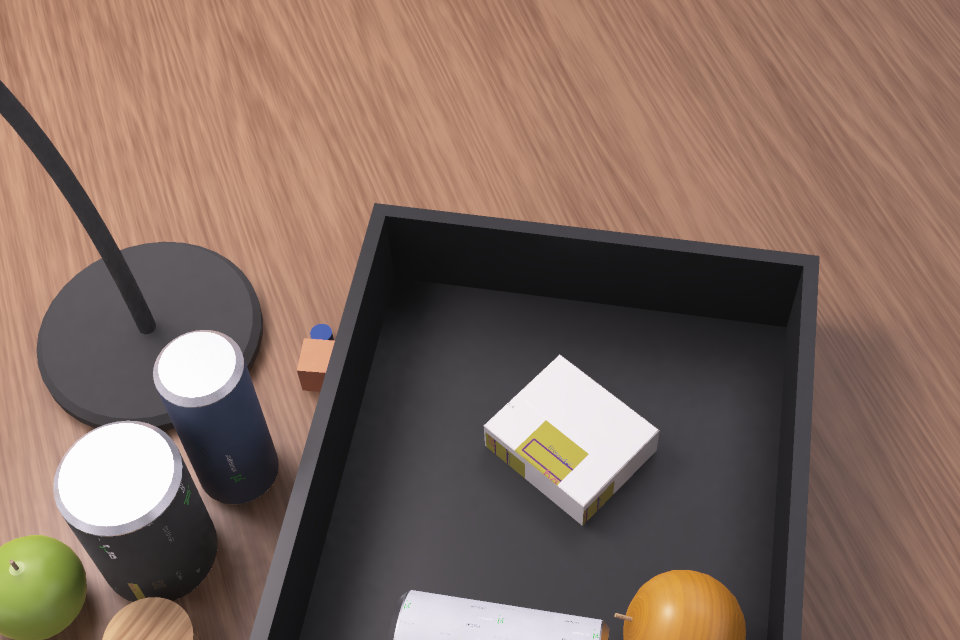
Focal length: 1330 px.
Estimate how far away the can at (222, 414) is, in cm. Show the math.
True size ≈ 5.2 cm
Opposite edges: (178, 435), (257, 399)
Size in pixels = √((257 - 178)² + (435 - 399)²) = 87 px
Distance = focal length · true size / size in pixels = 1330 · 5.2 / 87 = 79.5 cm
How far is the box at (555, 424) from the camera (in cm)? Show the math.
True size ≈ 8.9 cm
Opposite edges: (518, 393), (624, 481)
Size in pixels = √((624 - 518)² + (481 - 393)²) = 138 px
Distance = focal length · true size / size in pixels = 1330 · 8.9 / 138 = 85.8 cm
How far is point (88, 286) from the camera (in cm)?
95.0
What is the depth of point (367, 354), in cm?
90.4
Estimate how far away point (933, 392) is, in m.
0.897
